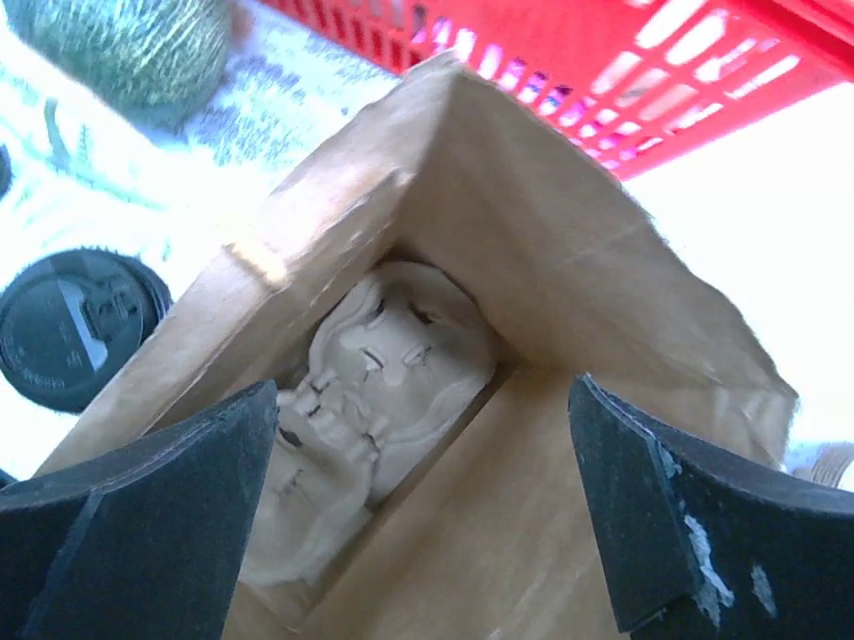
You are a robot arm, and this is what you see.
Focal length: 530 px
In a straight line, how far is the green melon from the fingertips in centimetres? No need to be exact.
27
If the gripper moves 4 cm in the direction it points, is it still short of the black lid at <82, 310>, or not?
yes
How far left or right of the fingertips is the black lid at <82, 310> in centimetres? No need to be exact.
left by 17
